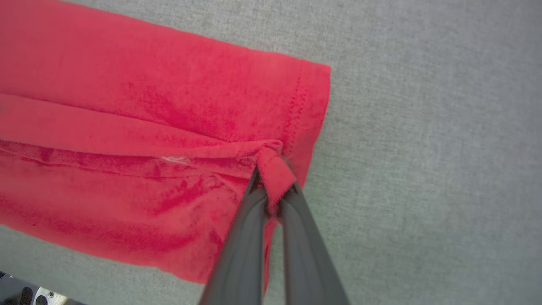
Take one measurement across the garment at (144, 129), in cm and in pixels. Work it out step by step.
True size ~ 13.7 cm
Edges: (113, 259), (169, 28)
Apparent size = sqrt((169 - 113)**2 + (259 - 28)**2) = 238 px
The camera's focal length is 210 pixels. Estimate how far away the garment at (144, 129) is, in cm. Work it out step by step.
Distance from the camera = focal length * true size / apparent size = 210 * 13.7 / 238 = 12.1 cm
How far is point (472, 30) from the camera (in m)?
0.124
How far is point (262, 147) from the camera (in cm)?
10.5
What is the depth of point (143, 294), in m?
0.122
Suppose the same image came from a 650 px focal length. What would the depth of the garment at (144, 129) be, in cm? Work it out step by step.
Distance from the camera = focal length * true size / apparent size = 650 * 13.7 / 238 = 37.4 cm
